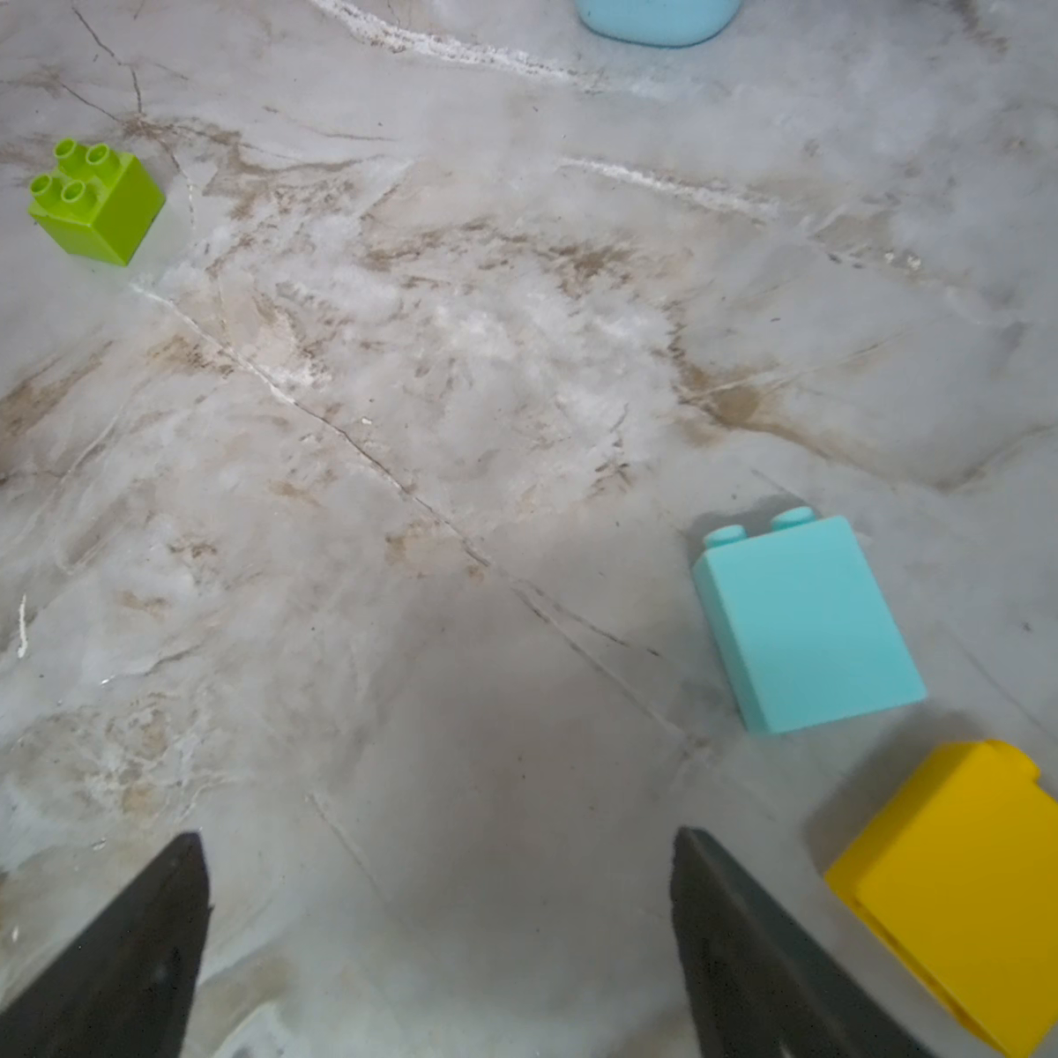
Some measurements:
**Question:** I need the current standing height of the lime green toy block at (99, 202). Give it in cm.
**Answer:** approximately 2 centimetres

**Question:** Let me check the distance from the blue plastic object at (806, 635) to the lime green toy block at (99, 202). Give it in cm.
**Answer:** approximately 25 centimetres

